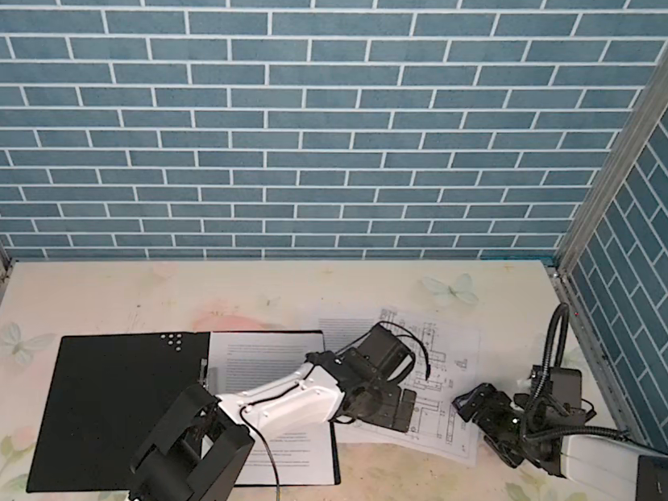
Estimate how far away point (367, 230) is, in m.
1.233
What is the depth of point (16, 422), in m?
0.998
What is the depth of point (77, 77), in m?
0.970
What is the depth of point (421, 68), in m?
0.955
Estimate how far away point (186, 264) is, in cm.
124.9
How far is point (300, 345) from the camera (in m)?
1.107
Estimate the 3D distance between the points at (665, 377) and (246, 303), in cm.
73.5
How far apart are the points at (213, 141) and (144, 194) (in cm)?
18.1
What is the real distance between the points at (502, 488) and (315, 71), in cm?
72.9
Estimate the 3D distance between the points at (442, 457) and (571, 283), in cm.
57.2
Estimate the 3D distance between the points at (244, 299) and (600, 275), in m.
0.706
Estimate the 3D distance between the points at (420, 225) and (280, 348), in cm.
39.7
